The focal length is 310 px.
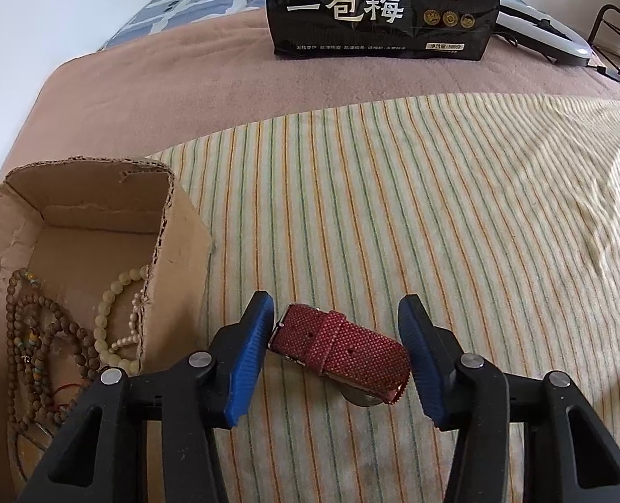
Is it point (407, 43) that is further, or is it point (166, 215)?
point (407, 43)

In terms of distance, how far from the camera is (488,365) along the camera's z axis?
7.2 centimetres

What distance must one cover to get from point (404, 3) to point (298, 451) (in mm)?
353

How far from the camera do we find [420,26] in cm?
22.9

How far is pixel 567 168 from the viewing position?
0.591ft

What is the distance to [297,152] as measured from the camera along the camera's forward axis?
0.660 ft

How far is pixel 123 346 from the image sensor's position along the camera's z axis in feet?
0.458

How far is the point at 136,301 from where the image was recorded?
0.148 metres

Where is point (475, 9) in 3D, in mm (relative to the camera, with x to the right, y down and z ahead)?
(162, -240, 207)

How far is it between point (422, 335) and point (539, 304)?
108 mm

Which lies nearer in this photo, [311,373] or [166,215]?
[166,215]

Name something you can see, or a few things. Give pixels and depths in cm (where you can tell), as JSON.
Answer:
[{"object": "pale bead bracelet", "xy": [114, 307]}, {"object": "torn cardboard box", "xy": [80, 226], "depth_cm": 17.4}, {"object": "red woven watch", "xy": [340, 351], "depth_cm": 10.2}]

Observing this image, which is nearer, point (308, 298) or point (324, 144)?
point (308, 298)

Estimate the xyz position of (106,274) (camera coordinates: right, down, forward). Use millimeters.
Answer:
(-125, 17, 161)

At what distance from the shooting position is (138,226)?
166 mm

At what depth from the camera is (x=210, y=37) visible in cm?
30.6

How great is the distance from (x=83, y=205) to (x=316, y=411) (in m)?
0.179

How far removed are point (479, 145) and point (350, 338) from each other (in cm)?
17.9
